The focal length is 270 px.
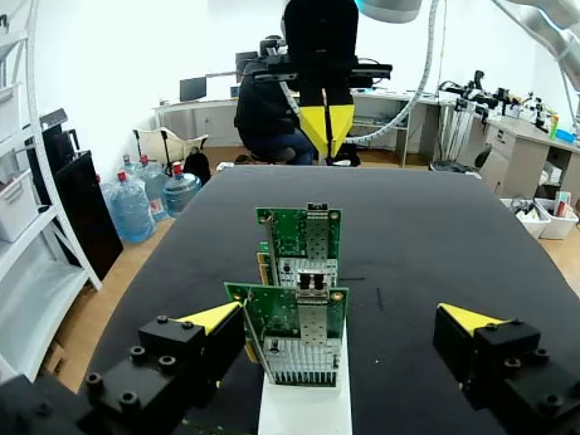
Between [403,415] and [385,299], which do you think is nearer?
[403,415]

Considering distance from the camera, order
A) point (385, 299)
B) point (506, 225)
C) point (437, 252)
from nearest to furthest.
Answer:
point (385, 299) < point (437, 252) < point (506, 225)

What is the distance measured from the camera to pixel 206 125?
9.955ft

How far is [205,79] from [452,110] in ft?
8.083

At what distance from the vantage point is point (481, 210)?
43.8 cm

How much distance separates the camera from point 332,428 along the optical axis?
17.3 centimetres

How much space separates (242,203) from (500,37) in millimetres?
3334

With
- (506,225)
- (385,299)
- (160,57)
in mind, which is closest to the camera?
(385,299)

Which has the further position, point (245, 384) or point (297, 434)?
point (245, 384)

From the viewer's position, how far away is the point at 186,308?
11.97 inches

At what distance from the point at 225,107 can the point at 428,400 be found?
320.5cm

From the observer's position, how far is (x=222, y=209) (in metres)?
0.501

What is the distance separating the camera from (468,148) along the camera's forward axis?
6.151ft

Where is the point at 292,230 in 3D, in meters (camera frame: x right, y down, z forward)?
(0.002, 0.010, 0.206)

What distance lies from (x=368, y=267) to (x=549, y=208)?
7.218 ft

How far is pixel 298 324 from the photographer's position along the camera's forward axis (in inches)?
5.70

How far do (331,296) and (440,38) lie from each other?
3.177 metres

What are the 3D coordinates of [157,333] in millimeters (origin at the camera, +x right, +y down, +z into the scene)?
(-42, 35, 68)

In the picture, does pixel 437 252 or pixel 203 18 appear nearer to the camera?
pixel 437 252

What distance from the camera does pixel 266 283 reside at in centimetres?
24.0

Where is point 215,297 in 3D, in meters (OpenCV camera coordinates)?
(-0.098, 0.101, 0.321)

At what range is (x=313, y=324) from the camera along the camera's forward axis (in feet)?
0.450

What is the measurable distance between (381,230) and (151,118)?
2.664 m
